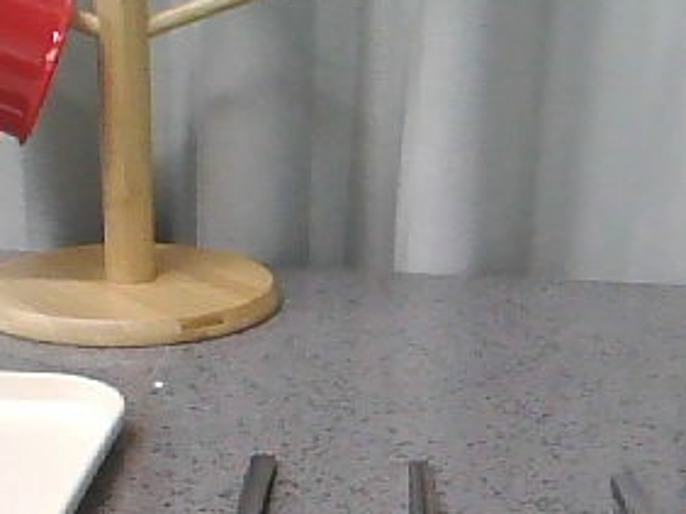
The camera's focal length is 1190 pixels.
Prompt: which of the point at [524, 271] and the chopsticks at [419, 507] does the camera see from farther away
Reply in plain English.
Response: Of the point at [524, 271] and the chopsticks at [419, 507], the one farther from the camera is the point at [524, 271].

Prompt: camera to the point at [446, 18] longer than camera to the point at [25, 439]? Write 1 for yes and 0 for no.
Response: 1

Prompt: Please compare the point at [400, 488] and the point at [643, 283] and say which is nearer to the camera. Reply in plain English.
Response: Of the point at [400, 488] and the point at [643, 283], the lower depth value goes to the point at [400, 488].

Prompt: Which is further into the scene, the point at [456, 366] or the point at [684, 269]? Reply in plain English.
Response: Comparing the point at [456, 366] with the point at [684, 269], the object at greater depth is the point at [684, 269].

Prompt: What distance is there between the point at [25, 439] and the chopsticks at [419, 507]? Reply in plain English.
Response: The direct distance between the point at [25, 439] and the chopsticks at [419, 507] works out to 5.7 inches.

